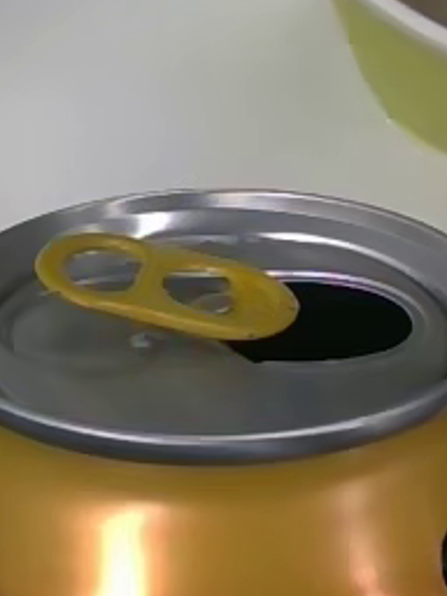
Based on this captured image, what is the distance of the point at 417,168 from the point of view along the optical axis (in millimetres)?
477

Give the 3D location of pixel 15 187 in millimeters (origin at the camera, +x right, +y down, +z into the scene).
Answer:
(-117, -63, 515)

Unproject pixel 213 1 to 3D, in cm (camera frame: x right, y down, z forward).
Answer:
(-0.6, -16.5, 50.5)

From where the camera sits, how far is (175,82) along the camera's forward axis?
1.657 ft

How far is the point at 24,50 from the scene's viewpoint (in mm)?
522

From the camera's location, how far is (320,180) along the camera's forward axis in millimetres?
486

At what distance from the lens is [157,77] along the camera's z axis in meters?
0.507

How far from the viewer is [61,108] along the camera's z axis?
51.5 cm

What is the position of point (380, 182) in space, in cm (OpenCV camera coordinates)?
(8.2, -6.1, 48.0)

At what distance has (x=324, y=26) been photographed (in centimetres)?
49.2

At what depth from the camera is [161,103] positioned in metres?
0.505

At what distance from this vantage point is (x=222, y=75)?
50.1 cm
